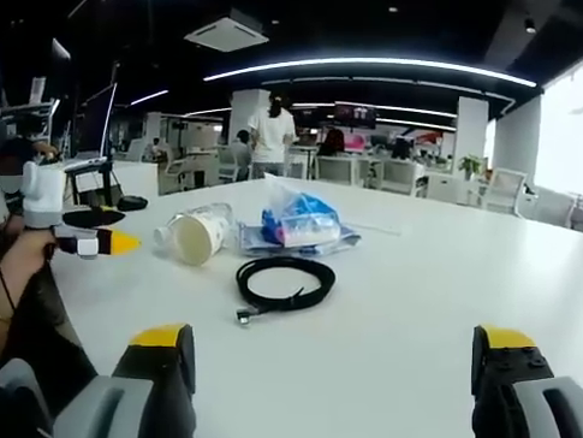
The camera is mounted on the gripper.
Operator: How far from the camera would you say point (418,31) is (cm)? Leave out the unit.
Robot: 266.9
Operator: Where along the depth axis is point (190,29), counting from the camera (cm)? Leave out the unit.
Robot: 310.5
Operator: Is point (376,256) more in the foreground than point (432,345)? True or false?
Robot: False
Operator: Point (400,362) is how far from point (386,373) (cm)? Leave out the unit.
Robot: 2.1
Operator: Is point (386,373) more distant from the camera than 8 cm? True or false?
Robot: True
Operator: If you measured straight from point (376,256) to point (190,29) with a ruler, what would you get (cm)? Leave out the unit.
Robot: 457.4
